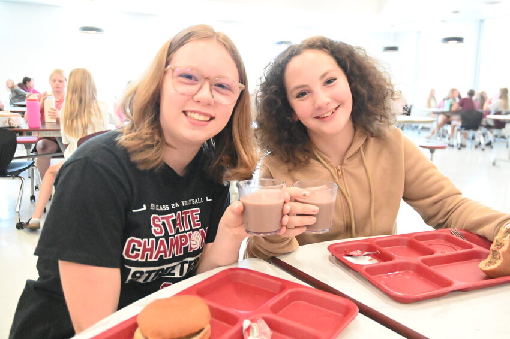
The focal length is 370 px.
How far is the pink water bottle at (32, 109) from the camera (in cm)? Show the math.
Endpoints: (31, 94), (33, 128)
Physical span ≈ 38.5 cm
Span in the image = √((33 - 31)² + (128 - 94)²) = 34 px
Depth = focal length × physical span / span in the image = 370 × 38.5 / 34 = 419.0 cm
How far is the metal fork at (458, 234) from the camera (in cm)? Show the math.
Endpoints: (450, 230), (465, 238)
Physical span ≈ 7.4 cm
Span in the image = √((465 - 450)² + (238 - 230)²) = 17 px
Depth = focal length × physical span / span in the image = 370 × 7.4 / 17 = 161.1 cm
